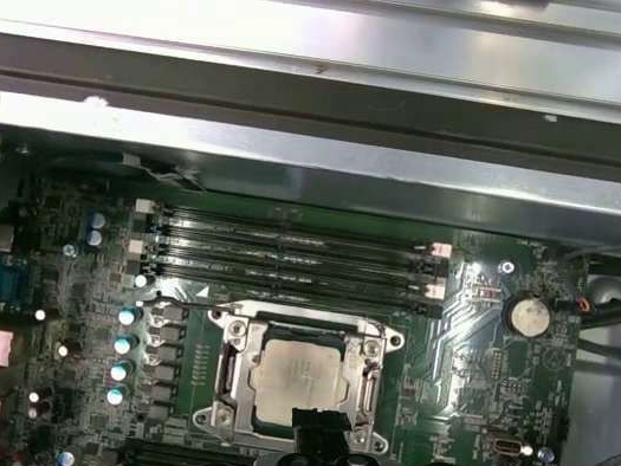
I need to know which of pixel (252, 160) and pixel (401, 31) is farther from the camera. Pixel (401, 31)
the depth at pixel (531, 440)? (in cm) 24.8 cm
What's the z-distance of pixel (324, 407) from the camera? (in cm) 23.6 cm
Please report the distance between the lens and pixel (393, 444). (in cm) 24.5 cm
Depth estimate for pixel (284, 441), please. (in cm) 23.6 cm
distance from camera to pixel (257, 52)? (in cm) 28.0 cm
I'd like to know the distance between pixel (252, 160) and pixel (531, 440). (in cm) 23.4 cm
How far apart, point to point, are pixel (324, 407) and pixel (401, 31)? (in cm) 21.9 cm
